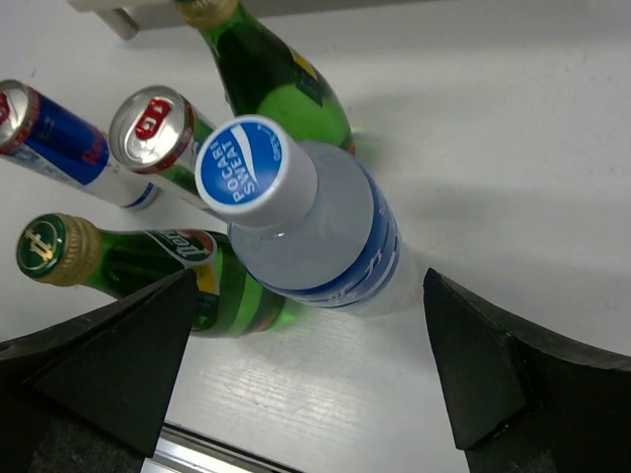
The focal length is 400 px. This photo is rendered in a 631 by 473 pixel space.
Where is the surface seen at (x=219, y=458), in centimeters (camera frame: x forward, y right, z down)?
(29.9, -7.2, 16.7)

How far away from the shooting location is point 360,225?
13.1cm

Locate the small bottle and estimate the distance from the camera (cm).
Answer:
(314, 225), 11.9 cm

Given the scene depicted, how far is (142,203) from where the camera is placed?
14.39 inches

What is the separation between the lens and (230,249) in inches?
9.43

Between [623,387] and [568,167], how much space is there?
273mm

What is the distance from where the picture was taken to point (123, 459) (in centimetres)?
10.1

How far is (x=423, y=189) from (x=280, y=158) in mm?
221

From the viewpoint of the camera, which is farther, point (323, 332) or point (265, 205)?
point (323, 332)

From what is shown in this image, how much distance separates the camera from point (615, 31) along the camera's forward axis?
28.4 cm

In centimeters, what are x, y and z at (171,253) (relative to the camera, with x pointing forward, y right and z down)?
(19.6, -7.1, 0.8)

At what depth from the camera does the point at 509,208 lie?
278 mm

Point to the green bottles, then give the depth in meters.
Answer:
(134, 266), 0.177 meters

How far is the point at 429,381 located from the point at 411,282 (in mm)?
68

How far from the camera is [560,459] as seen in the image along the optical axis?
0.213 feet

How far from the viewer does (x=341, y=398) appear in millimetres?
283

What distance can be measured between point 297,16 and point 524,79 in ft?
0.700

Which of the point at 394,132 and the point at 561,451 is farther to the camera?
the point at 394,132
